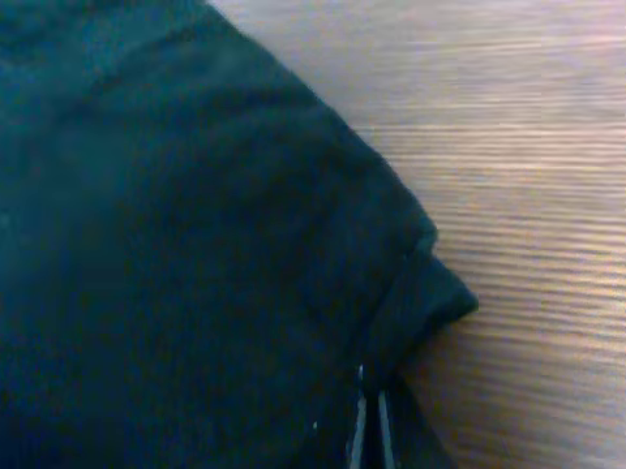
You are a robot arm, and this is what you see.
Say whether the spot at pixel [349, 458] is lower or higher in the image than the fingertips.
lower
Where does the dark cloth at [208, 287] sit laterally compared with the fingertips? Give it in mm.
45 millimetres left
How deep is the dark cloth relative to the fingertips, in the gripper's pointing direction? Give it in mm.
27 millimetres
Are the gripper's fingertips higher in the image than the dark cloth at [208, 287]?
no
